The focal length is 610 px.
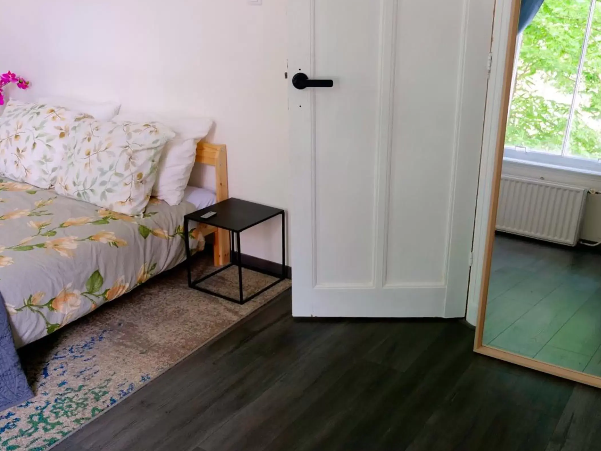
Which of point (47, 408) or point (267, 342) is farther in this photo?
point (267, 342)

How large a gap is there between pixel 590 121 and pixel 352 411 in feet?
5.63

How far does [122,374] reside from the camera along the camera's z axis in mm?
2549

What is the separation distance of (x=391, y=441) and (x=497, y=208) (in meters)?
1.05

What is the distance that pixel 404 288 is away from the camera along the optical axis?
2865mm

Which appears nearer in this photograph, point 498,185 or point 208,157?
point 498,185

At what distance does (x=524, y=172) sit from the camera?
9.55 ft

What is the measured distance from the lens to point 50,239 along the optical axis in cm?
278

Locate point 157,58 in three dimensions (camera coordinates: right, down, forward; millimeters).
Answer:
(-804, -943, 3511)

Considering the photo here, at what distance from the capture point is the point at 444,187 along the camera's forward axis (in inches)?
106

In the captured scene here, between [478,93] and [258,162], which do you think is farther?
[258,162]

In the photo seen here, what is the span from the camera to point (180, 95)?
3490 millimetres

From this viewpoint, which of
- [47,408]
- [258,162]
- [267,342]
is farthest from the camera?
[258,162]

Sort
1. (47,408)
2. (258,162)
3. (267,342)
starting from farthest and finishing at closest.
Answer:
(258,162), (267,342), (47,408)

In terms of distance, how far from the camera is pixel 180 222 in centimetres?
329

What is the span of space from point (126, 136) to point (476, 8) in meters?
1.82

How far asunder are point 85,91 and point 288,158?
1.79m

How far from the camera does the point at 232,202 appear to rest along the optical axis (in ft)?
11.1

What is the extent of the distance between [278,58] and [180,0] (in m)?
0.68

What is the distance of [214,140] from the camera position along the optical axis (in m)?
3.45

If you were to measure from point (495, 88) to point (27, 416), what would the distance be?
2.22 m

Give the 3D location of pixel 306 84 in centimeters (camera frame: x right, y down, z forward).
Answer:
(3, -59, 257)

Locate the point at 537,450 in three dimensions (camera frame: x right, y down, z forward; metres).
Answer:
(0.82, 0.77, 2.08)
